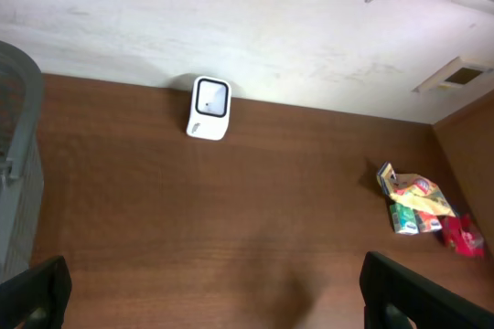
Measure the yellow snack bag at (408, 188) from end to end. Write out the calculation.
Real size: about 20.9 cm
Edges: (377, 176), (449, 205)
Apparent size = sqrt((449 - 377)^2 + (205 - 176)^2) = 78 px
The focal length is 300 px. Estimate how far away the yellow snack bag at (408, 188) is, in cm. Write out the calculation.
Distance from the camera = focal length * real size / apparent size = 300 * 20.9 / 78 = 80.4 cm
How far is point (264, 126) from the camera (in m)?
0.786
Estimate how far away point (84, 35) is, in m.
0.587
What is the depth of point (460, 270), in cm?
77.0
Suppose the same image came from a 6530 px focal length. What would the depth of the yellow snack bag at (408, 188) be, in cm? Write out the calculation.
Distance from the camera = focal length * real size / apparent size = 6530 * 20.9 / 78 = 1749.7 cm
